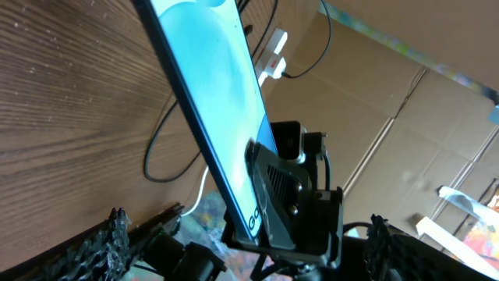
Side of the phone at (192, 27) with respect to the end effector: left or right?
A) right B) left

B

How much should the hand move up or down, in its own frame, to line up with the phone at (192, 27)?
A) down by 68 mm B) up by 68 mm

B

